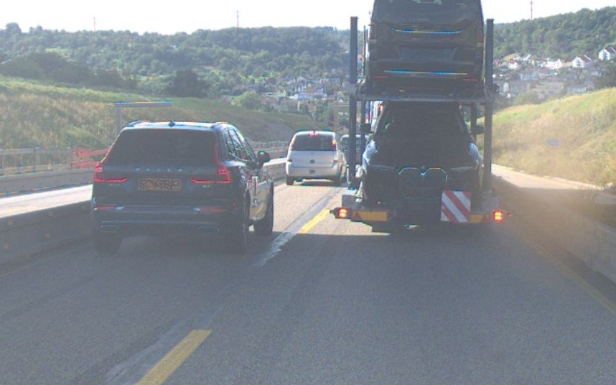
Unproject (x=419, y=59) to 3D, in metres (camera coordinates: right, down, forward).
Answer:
(1.66, -1.89, 17.24)

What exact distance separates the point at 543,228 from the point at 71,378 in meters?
11.8

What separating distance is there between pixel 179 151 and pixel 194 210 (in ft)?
2.20

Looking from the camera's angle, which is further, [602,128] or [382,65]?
[602,128]

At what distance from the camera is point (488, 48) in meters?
17.3

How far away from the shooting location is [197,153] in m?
13.8

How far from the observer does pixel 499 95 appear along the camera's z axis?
17.4 metres

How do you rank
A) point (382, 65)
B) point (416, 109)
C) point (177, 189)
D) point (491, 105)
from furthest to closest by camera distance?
point (491, 105) → point (416, 109) → point (382, 65) → point (177, 189)

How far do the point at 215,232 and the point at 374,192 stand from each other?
375 cm

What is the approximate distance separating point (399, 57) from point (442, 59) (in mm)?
652

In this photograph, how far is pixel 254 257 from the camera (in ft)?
46.7

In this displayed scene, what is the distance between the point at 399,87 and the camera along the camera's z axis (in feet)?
61.5

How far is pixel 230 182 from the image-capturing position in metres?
14.0

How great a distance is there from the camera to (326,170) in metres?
34.5

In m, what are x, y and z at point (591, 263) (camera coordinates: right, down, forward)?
(3.34, 0.82, 13.52)

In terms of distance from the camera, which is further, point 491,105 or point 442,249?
point 491,105

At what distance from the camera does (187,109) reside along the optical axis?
44.4 ft

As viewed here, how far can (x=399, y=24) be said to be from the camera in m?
17.1

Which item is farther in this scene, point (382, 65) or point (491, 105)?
point (491, 105)

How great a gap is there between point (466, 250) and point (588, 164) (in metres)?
28.2

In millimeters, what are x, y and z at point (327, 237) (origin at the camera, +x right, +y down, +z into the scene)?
(285, 634, 17315)

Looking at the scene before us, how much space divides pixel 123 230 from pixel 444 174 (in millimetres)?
5055

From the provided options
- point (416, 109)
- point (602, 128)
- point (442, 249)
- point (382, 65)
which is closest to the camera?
point (442, 249)
